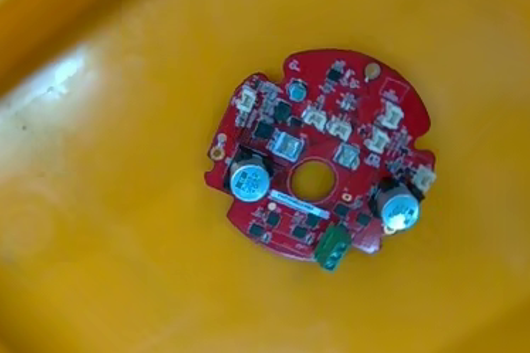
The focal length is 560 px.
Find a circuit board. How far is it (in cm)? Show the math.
Pixel: (316, 162)
Edge pixels: (227, 106), (420, 203)
Size in the image = sqrt((420 - 227)^2 + (203 - 106)^2) = 216 px
Physical size: about 8.6 cm
Depth = focal length * physical size / size in the image = 560 * 8.6 / 216 = 22.3 cm
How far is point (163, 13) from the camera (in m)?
0.219
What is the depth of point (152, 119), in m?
0.232
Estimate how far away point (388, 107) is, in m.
0.218
